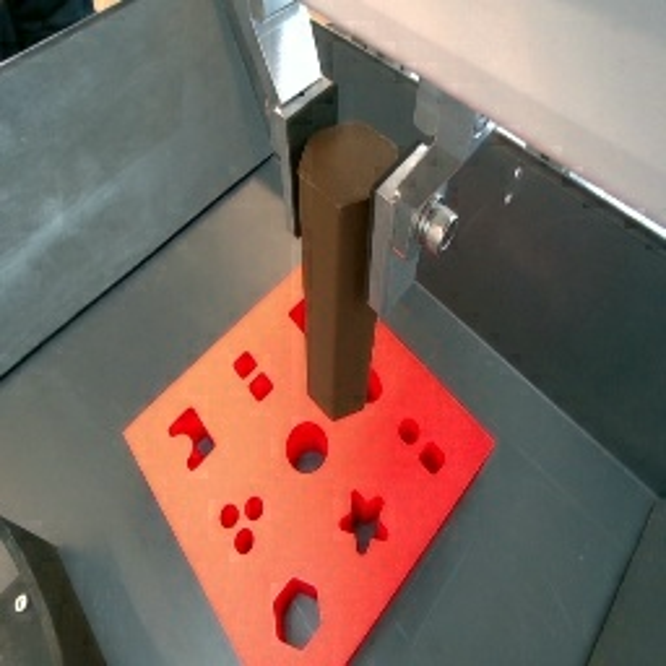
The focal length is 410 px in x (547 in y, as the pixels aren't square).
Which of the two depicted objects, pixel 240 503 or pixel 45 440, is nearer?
pixel 240 503

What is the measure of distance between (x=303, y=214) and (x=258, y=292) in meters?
0.35

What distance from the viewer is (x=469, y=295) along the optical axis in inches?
16.65

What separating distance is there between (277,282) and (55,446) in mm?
265

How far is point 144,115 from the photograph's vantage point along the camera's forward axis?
0.49m

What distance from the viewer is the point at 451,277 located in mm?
431

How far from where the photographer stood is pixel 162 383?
434 mm

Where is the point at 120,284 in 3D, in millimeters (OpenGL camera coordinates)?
(-251, 44, -496)

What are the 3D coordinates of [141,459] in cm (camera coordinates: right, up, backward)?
(-15.7, -8.1, -34.6)

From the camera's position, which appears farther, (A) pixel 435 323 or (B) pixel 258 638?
(A) pixel 435 323

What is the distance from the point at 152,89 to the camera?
49.8cm

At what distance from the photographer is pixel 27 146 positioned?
42.9 centimetres

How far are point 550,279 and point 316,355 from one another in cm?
25.7

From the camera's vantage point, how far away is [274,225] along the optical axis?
529mm

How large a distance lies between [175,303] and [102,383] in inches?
4.04

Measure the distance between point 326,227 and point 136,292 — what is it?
1.404 ft

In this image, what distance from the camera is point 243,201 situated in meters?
0.55

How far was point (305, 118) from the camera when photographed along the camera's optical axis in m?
0.13

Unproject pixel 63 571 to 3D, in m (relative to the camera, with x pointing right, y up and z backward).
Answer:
(-0.229, -0.157, -0.352)

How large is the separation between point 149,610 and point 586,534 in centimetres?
38.1

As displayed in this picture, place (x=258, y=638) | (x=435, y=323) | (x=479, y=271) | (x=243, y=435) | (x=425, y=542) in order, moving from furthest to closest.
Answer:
(x=435, y=323) → (x=479, y=271) → (x=243, y=435) → (x=425, y=542) → (x=258, y=638)

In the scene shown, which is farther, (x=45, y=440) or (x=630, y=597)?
(x=45, y=440)

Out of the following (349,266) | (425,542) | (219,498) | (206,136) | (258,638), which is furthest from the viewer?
(206,136)
